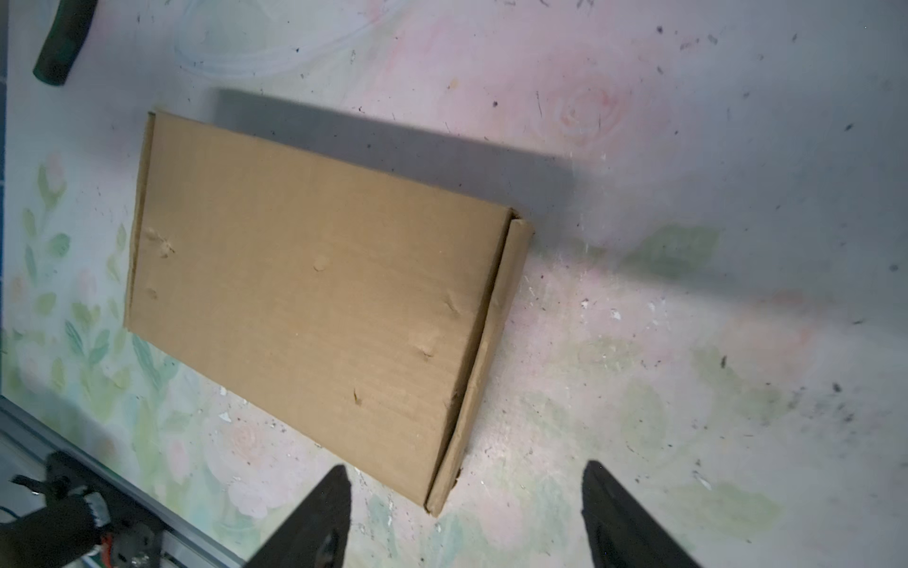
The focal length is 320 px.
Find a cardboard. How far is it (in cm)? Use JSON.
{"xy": [323, 279], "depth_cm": 18.7}
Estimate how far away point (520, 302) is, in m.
0.209
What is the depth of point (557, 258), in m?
0.200
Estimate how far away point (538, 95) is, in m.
0.199
